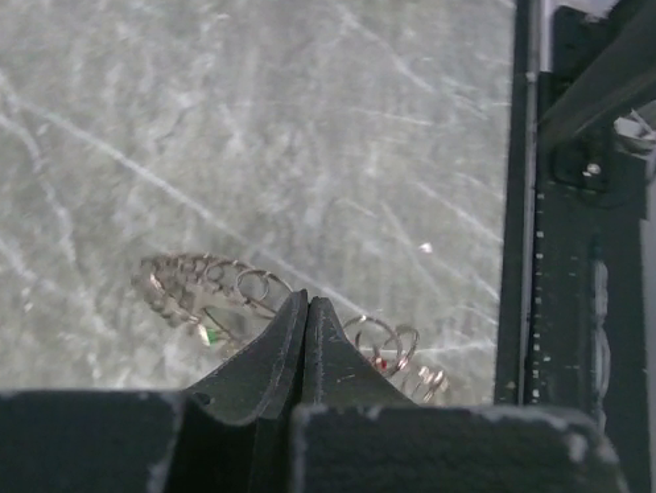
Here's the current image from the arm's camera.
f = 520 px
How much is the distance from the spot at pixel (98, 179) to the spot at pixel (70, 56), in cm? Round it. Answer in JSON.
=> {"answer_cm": 10}
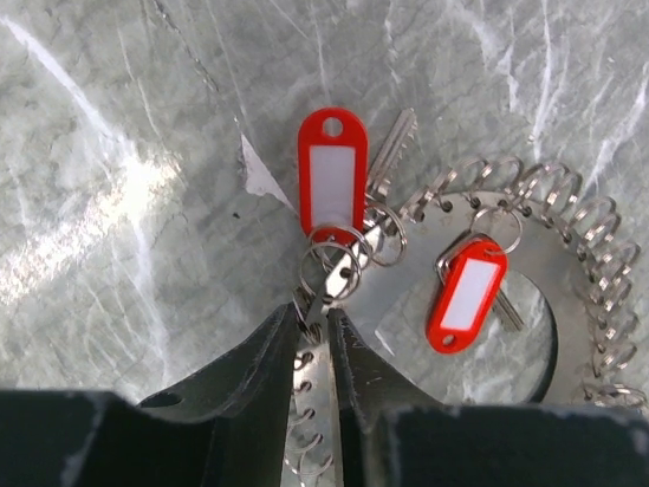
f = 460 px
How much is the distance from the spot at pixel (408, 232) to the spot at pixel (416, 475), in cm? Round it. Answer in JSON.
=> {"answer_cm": 15}
